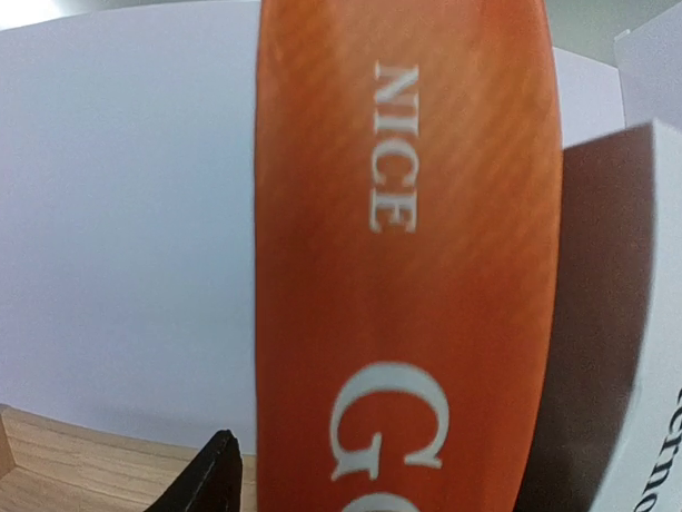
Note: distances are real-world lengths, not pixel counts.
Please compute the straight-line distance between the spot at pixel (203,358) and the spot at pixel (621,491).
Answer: About 15.6 in, straight-line.
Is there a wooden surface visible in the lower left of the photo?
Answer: Yes, a light wooden surface is visible there.
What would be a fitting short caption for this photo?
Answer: Close-up of a book spine
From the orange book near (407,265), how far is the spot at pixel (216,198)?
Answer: Roughly 14.4 in.
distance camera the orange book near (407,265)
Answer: Looks like 2.0 in.
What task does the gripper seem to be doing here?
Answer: It seems to be reaching for or placing a book among others on a shelf.
